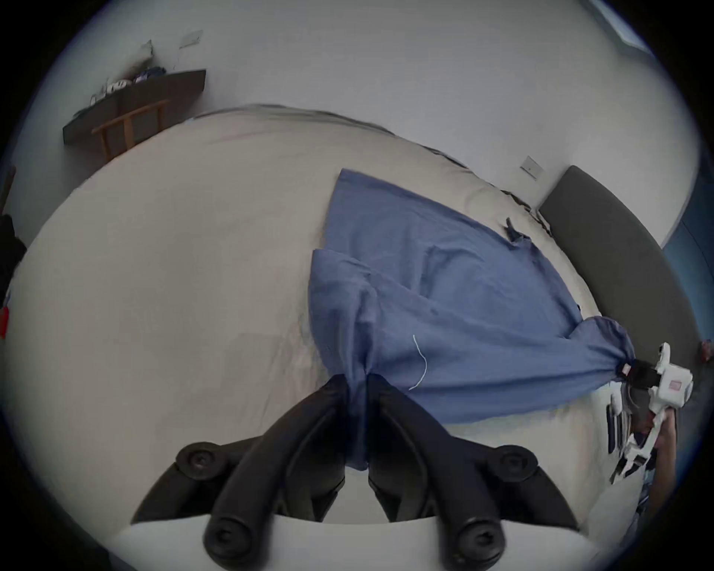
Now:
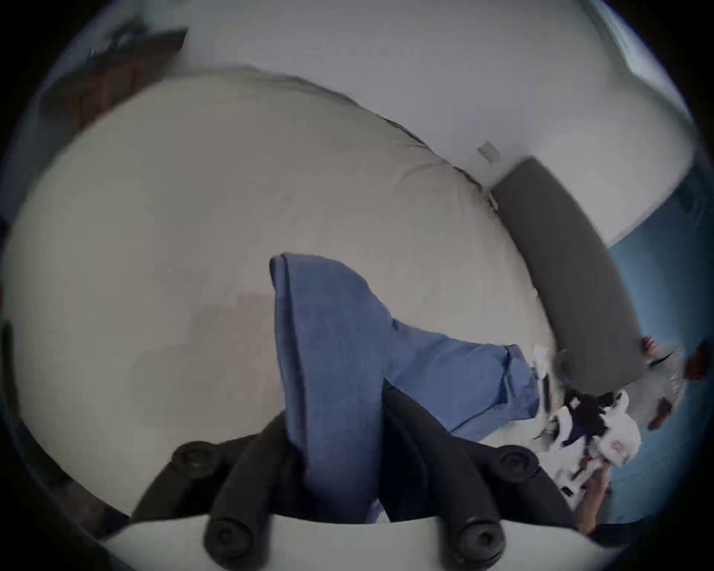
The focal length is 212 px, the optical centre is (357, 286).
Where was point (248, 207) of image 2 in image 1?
[296, 250]
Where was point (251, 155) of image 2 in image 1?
[292, 183]
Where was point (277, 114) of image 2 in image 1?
[315, 142]
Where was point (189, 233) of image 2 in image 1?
[207, 292]
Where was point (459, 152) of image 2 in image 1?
[501, 174]
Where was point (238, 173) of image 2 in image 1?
[277, 205]
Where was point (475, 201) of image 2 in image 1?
[530, 225]
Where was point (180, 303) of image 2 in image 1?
[194, 412]
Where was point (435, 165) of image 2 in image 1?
[486, 190]
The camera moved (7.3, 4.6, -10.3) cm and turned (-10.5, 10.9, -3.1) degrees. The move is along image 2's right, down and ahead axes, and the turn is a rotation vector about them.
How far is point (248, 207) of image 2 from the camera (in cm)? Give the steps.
Same point in image 1: (296, 250)
Lens distortion: too large to triangulate
Depth by eye ≈ 30.2 cm
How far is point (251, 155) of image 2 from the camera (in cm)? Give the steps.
Same point in image 1: (292, 183)
Lens distortion: too large to triangulate
Depth by eye ≈ 35.7 cm
